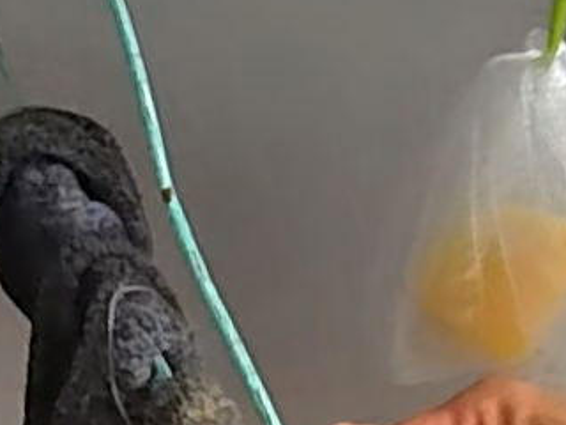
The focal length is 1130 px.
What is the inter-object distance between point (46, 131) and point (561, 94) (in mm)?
189

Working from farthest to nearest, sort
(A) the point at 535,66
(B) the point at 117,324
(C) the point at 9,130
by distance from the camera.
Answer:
(C) the point at 9,130
(B) the point at 117,324
(A) the point at 535,66

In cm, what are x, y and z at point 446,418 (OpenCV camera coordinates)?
(4.4, 5.6, 30.6)

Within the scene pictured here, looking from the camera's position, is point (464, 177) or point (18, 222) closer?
point (464, 177)

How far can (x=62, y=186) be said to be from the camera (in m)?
0.397

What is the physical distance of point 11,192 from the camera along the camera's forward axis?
0.410 meters

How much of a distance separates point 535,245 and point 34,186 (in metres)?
0.183

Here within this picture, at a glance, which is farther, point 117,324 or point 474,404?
point 117,324

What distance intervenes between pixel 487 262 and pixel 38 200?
17.2cm

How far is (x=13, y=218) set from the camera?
413 millimetres

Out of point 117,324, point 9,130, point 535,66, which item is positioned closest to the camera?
point 535,66

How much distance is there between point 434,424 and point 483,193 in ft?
0.208

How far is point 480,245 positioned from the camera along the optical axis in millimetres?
308

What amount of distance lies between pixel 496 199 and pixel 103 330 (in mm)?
133

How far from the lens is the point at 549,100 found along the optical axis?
0.294 meters

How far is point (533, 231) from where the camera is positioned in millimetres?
310

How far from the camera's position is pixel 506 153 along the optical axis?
0.973ft

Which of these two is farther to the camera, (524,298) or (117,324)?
(117,324)

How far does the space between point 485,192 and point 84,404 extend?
0.149 m

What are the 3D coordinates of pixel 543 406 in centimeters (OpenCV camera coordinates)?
(6.8, 5.1, 29.5)

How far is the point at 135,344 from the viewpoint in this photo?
1.143 feet

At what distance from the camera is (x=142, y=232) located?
0.419 metres

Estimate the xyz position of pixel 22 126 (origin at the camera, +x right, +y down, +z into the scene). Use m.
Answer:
(-0.092, -0.030, 0.400)
